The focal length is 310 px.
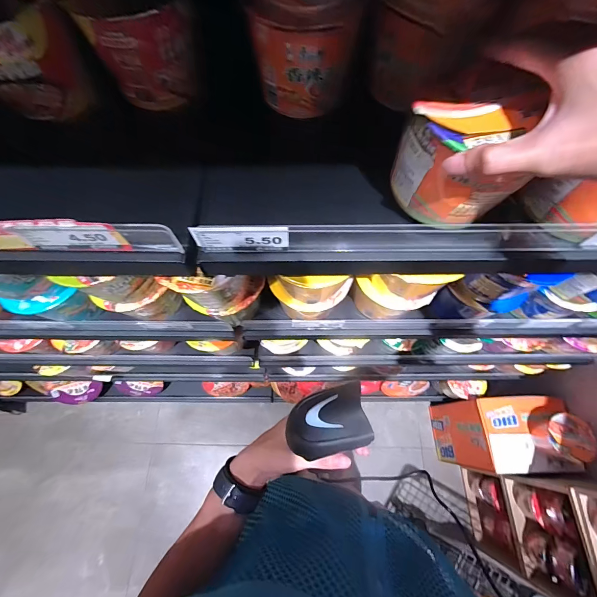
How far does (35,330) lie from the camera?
578 mm

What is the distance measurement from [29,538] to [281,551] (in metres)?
1.586

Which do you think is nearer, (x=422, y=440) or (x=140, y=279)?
(x=140, y=279)

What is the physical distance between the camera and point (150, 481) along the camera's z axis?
50.77 inches

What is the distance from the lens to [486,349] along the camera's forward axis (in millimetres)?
812

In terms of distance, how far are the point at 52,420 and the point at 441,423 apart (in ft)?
5.349

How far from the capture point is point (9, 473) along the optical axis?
131.5 centimetres

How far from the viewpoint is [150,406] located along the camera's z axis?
139.1 centimetres

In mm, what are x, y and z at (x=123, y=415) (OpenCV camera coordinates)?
(-785, 524, 1403)

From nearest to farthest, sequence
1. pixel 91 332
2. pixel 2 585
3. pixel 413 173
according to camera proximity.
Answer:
1. pixel 413 173
2. pixel 91 332
3. pixel 2 585

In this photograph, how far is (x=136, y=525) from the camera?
124.0cm

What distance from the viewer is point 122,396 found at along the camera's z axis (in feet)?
4.262

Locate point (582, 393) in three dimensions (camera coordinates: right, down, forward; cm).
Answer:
(88.9, 29.8, 97.8)

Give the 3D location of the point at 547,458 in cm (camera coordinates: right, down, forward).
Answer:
(79.1, 50.9, 99.1)

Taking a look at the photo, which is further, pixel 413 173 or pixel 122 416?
pixel 122 416

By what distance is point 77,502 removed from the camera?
130.0 centimetres

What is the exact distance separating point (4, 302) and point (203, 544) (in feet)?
1.454

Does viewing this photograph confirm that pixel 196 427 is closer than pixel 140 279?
No

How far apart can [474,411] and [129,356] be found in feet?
3.632

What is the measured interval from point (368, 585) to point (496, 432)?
3.116ft

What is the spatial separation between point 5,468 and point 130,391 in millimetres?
650

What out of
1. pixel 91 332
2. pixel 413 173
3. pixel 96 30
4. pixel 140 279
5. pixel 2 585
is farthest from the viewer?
pixel 2 585

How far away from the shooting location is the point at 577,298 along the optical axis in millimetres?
453
